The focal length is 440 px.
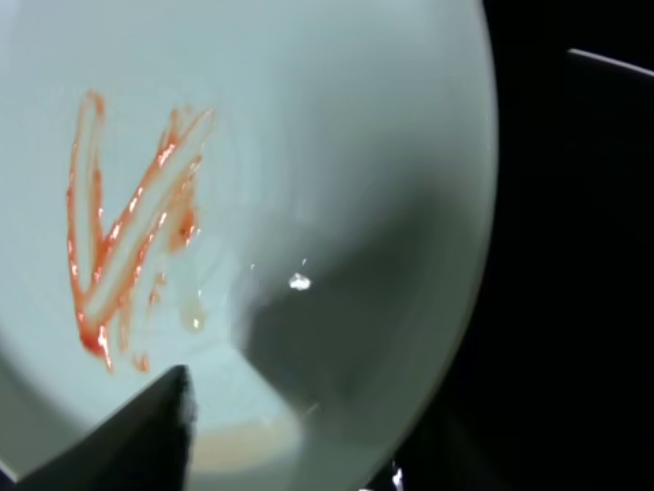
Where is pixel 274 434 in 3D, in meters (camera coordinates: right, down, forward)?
(-0.012, 0.045, 0.104)

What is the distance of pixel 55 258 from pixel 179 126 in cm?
5.7

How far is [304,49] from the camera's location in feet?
0.325

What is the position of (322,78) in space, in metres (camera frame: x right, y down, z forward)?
(-0.001, -0.037, 0.098)

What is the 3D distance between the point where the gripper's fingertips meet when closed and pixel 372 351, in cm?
2.0

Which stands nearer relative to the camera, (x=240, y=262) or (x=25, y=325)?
(x=240, y=262)

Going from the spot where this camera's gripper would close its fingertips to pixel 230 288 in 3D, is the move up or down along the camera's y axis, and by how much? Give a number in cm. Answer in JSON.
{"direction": "up", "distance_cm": 2.4}

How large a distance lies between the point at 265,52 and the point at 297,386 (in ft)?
0.256

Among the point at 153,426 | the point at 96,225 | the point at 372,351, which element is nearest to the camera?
the point at 153,426

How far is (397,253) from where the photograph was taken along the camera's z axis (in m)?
0.093

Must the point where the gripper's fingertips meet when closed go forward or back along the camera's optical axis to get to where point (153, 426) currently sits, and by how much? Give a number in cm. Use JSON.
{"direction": "back", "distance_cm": 2.7}

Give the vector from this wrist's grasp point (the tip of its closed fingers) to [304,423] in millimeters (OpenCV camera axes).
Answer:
(1, 6, 6)

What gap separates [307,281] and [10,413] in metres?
0.107

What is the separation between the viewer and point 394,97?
91mm

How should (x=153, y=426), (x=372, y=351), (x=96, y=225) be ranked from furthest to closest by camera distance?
(x=96, y=225), (x=372, y=351), (x=153, y=426)

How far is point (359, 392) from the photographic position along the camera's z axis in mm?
96

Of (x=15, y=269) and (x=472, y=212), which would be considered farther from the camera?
(x=15, y=269)

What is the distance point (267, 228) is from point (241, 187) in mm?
12

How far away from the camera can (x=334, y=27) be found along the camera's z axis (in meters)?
0.095

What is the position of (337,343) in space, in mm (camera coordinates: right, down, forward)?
(2, 22, 99)

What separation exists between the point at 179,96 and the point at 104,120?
0.97 inches

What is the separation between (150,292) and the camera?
116 millimetres

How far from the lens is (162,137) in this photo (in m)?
0.112

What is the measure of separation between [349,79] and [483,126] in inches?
1.22

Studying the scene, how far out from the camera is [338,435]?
9.6 centimetres

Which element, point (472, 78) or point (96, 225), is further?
point (96, 225)

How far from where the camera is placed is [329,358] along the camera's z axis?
10.0 centimetres
